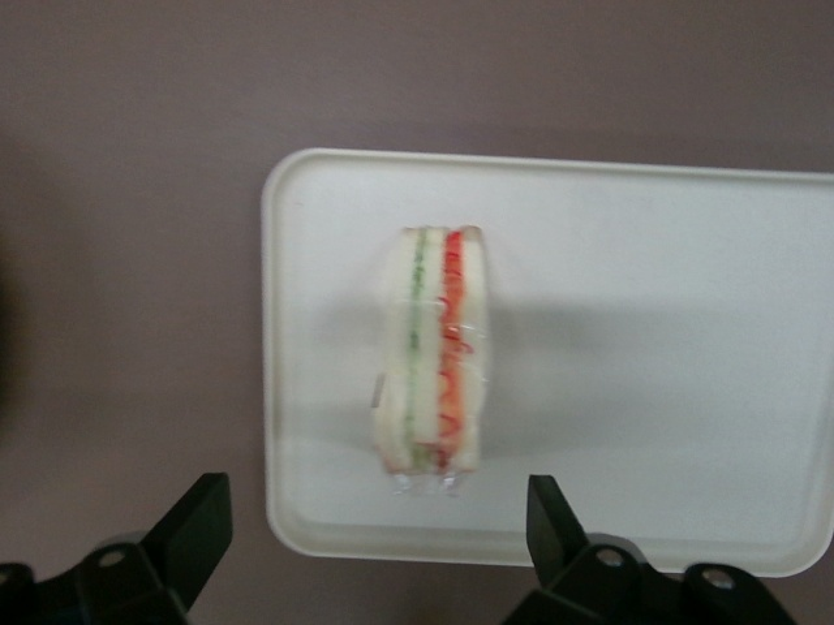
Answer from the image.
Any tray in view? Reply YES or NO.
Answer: YES
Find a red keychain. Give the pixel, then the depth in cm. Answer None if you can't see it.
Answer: None
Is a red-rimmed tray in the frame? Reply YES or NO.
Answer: NO
